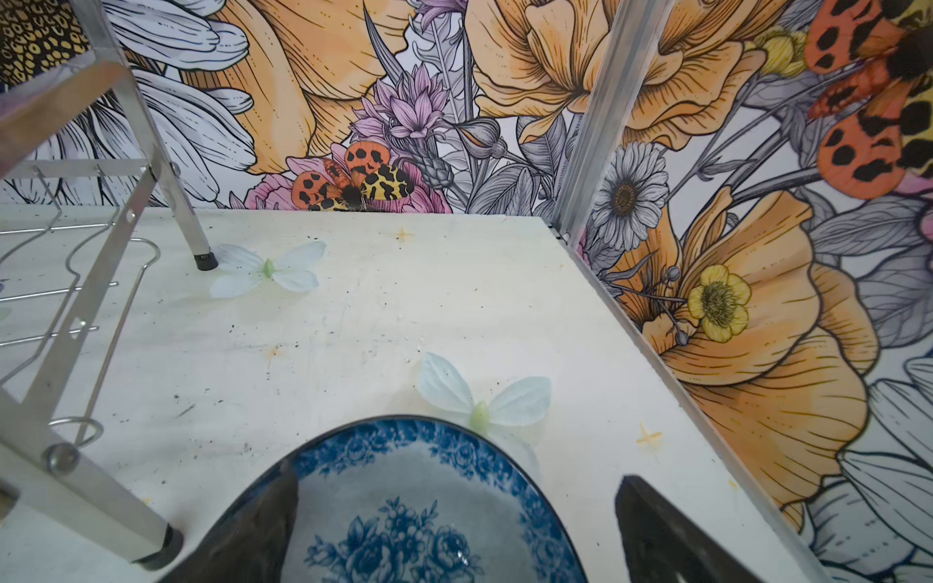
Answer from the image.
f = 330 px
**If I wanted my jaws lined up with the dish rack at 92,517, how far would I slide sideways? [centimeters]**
13.0cm left

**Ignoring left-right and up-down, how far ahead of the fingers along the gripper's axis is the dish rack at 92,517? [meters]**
~0.013m

